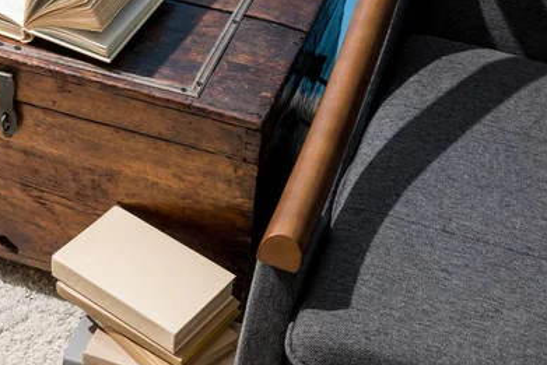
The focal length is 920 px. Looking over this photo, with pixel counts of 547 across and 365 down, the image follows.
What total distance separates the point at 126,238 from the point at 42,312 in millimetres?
301

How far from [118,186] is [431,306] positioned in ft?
1.89

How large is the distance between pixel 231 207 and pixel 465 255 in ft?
1.30

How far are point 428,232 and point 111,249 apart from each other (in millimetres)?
477

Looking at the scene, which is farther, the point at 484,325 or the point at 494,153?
the point at 494,153

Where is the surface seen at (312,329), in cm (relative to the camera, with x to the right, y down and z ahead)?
(5, 18, 113)

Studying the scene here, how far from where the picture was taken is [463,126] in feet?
4.62

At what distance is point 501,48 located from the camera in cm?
164

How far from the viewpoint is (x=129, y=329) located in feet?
4.35

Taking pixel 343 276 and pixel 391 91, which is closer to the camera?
pixel 343 276

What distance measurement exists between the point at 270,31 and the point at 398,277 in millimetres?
496

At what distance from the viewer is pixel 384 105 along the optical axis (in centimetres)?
146

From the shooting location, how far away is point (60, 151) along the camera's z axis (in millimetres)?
1473

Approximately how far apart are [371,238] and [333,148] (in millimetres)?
177

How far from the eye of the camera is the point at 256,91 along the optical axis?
137cm

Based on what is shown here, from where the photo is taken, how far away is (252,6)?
1514 mm

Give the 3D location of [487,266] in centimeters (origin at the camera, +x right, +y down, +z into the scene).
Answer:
(28, 11, 120)

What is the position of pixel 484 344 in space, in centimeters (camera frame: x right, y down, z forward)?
(26, 20, 112)

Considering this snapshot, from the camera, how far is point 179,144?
139 centimetres

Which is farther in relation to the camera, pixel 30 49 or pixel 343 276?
pixel 30 49

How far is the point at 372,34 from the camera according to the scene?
124 centimetres
